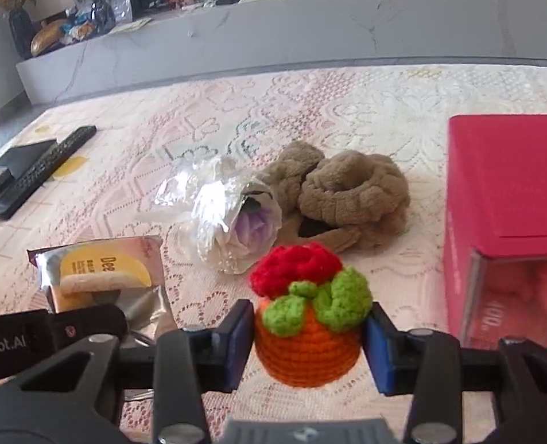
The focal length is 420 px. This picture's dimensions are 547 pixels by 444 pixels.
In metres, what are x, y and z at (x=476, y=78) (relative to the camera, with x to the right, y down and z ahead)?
(0.272, -0.195, 0.514)

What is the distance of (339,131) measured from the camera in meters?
0.47

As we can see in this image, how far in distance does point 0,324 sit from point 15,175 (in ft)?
1.89

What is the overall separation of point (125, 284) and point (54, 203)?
0.38 m

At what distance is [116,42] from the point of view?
1.91m

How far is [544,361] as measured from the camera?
0.235 feet

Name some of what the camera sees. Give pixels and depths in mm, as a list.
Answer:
- brown plush toy (344, 191): 317 mm
- cellophane-wrapped flower (231, 218): 300 mm

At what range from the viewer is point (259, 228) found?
0.32 metres

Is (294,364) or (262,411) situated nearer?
(294,364)

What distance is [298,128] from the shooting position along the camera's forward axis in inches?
19.35

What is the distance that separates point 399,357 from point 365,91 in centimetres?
49.6

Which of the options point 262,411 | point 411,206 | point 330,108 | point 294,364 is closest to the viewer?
point 294,364

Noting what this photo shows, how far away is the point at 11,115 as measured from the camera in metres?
2.35

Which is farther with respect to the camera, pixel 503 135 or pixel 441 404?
pixel 503 135

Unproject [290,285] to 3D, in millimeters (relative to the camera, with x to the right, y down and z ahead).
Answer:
(5, 19, 130)

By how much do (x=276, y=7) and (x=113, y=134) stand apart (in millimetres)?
1290

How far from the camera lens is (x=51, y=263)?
194 millimetres

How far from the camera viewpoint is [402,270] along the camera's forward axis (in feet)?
0.99
